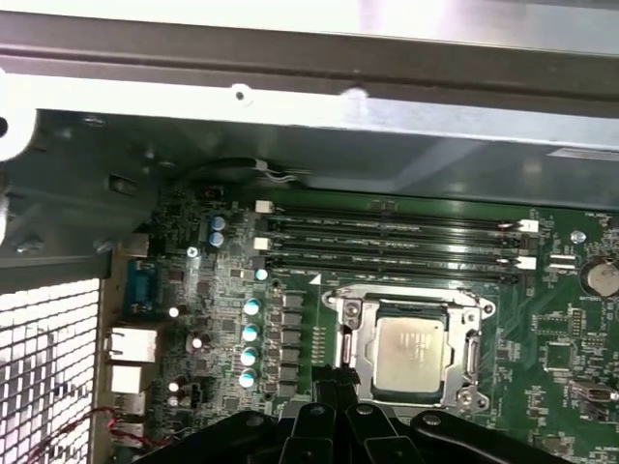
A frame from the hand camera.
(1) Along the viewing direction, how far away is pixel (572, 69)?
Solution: 76 mm
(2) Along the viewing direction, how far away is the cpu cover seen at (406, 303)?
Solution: 223 mm
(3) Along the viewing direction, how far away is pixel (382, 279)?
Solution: 226 mm
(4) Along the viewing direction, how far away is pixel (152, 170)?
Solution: 168 mm
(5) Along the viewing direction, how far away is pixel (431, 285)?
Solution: 225 mm
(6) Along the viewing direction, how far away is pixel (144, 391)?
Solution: 208 mm
